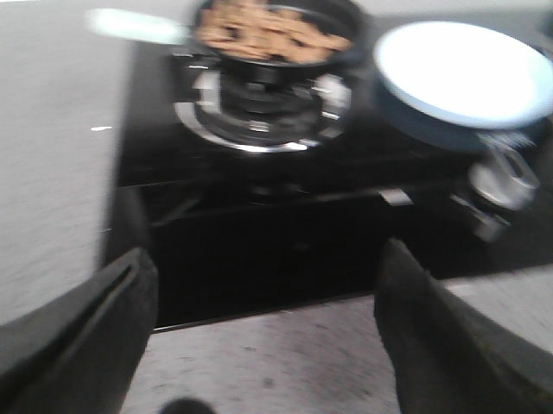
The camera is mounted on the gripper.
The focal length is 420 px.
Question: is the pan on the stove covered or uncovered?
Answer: uncovered, no lid

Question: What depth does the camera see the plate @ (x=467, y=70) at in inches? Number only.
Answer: 19.1

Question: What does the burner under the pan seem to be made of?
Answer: It looks like metal, with a shiny ring around it.

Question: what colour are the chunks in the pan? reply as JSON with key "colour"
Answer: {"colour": "brown"}

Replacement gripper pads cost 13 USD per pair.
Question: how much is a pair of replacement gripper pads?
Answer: A pair costs 13 USD.

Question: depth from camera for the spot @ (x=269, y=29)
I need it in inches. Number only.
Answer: 15.7

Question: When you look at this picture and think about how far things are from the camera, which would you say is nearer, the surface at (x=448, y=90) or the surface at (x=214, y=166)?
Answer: surface at (x=214, y=166)

